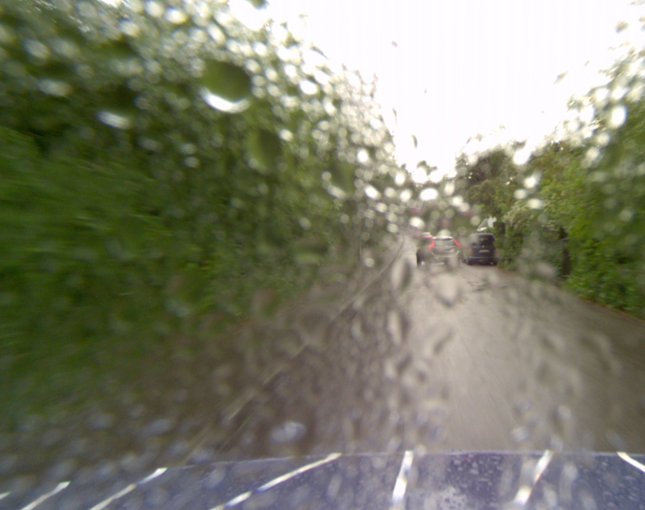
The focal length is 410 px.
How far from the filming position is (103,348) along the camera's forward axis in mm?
4864

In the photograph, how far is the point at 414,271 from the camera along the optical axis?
1951cm

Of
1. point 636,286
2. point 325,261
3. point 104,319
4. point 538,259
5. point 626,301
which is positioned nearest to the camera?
point 104,319

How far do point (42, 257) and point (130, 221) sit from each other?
1627mm

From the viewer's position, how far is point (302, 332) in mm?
7159

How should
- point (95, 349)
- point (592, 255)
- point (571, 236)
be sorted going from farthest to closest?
point (571, 236) > point (592, 255) > point (95, 349)

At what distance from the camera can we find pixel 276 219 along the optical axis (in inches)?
386

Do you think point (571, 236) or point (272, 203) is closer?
point (272, 203)

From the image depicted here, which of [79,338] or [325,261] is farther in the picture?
[325,261]

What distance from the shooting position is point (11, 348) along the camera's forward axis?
383cm

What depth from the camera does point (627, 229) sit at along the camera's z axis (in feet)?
21.6

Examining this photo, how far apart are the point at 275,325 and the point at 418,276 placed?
1070cm

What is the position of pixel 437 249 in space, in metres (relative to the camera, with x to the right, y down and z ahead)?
(5.92, -0.25, 20.12)

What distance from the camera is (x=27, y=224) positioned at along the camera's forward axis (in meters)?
4.35

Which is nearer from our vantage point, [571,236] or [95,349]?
[95,349]

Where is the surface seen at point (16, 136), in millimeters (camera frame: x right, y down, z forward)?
(-3852, -1558, 6385)

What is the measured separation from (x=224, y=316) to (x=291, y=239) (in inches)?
180

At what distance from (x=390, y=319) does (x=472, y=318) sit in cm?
169

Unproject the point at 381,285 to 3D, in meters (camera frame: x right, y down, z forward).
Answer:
(2.26, 1.12, 14.95)

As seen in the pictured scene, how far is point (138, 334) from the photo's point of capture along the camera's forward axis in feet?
17.1

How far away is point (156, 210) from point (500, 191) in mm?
16995

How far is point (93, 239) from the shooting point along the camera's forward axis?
172 inches

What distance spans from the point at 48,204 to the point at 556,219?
38.0 feet
